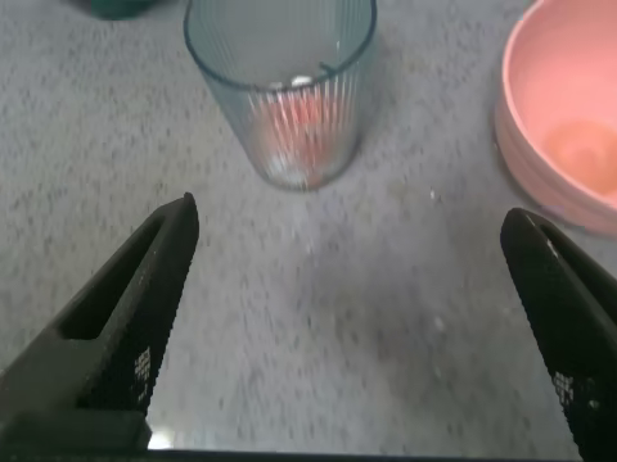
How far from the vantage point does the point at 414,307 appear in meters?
0.238

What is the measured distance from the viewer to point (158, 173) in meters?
0.282

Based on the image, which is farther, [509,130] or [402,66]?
[402,66]

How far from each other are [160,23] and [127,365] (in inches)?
12.70

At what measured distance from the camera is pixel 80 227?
27.3 cm

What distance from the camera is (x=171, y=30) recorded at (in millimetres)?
325

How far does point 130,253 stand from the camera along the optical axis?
9.5 centimetres

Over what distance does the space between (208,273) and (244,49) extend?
0.130 metres

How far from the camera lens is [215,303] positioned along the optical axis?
24.7 centimetres

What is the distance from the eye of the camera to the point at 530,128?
0.257 metres

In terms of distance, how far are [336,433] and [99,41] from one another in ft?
1.077

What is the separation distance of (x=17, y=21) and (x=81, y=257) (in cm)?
22.0

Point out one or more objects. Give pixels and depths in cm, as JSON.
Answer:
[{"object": "cup", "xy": [280, 89], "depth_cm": 16.7}]

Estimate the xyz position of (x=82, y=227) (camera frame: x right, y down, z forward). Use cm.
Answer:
(-14.7, -0.2, 27.3)

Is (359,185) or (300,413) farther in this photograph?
(359,185)

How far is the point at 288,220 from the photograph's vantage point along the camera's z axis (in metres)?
0.262

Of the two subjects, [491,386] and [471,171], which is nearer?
[491,386]

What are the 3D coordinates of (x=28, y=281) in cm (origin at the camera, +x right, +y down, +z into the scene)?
(-17.6, 3.2, 26.2)
